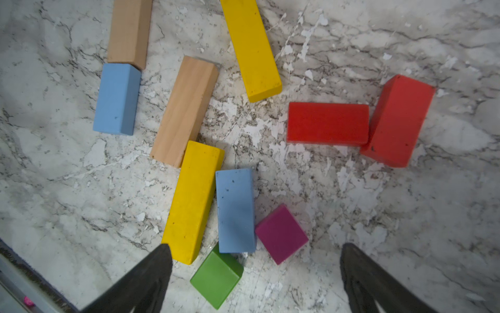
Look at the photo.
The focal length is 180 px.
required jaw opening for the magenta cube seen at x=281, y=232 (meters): 0.03
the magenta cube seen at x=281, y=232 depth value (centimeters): 13
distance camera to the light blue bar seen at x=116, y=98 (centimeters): 16
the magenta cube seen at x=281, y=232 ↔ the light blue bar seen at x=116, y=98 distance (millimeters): 181
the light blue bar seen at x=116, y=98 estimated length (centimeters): 6
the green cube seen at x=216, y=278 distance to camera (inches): 5
